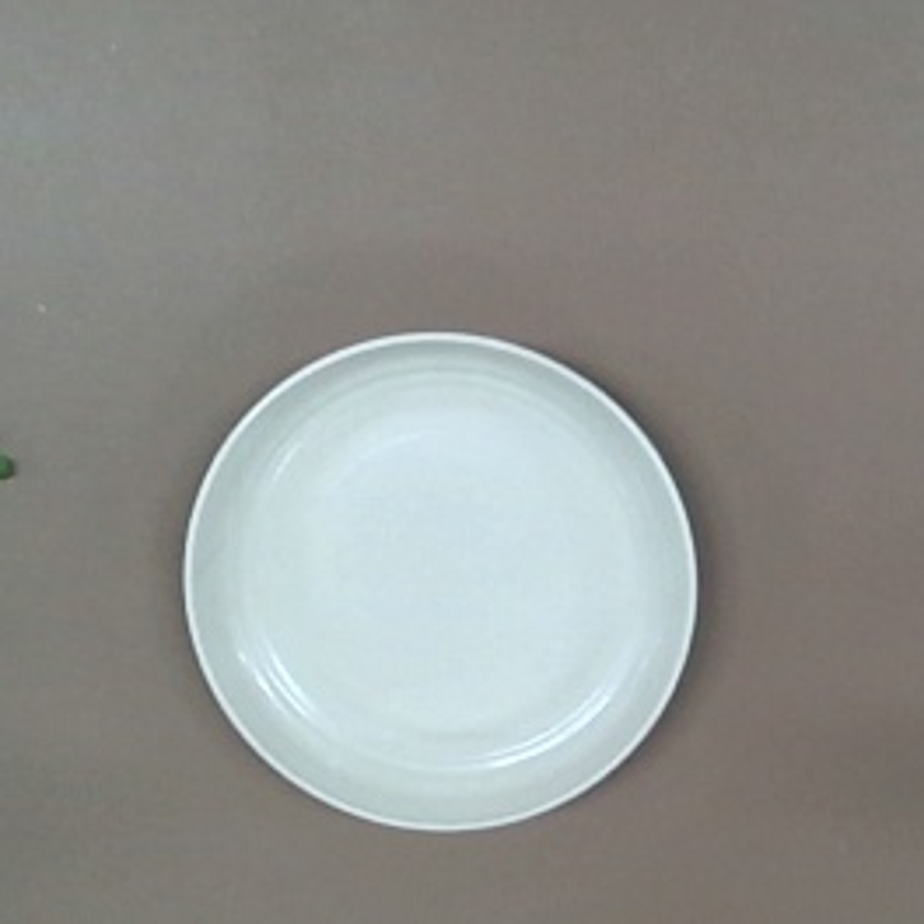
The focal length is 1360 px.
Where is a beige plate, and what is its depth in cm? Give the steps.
Pixel: (442, 579)
Opposite edges: (183, 582), (698, 582)
Apparent size = 698 - 183 = 515 px
True size ~ 20.0 cm
Distance from the camera = focal length * true size / apparent size = 1360 * 20.0 / 515 = 52.8 cm
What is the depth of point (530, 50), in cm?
51.1
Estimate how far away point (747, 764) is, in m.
0.563
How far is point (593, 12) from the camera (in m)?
0.508
